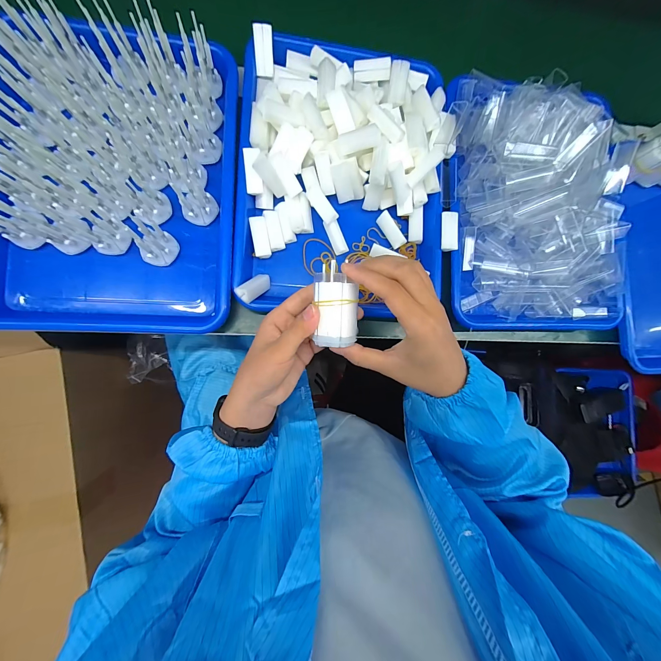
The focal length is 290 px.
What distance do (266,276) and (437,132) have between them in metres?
0.267

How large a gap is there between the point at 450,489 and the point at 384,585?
0.310 feet

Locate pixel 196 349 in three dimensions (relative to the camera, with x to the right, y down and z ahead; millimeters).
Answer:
(-241, 34, 521)

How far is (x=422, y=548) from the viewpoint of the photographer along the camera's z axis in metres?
0.220

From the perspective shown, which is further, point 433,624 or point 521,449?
point 521,449

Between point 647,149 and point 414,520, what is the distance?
1.808 feet

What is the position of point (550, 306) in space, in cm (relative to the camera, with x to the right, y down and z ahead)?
(28.8, -3.1, 38.0)

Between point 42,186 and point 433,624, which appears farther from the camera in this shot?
point 42,186

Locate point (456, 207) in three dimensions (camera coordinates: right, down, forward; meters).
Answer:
(0.158, -0.154, 0.364)

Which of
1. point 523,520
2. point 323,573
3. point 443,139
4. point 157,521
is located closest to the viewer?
point 323,573

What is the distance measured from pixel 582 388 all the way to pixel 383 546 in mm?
823

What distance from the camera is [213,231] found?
13.54 inches

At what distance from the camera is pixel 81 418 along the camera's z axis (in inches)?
20.74

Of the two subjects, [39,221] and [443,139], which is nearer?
[39,221]

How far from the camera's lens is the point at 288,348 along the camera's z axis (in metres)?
0.254

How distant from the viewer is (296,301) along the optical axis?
0.282 m

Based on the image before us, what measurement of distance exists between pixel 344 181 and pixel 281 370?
0.786 ft

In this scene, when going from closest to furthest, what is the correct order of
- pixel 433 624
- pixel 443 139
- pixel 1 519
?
pixel 433 624, pixel 443 139, pixel 1 519

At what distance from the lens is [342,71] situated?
0.343 m

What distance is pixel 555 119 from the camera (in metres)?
0.343

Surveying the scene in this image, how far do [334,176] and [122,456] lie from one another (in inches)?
26.86

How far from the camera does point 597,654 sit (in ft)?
0.528

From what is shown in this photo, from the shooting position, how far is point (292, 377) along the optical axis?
11.73 inches
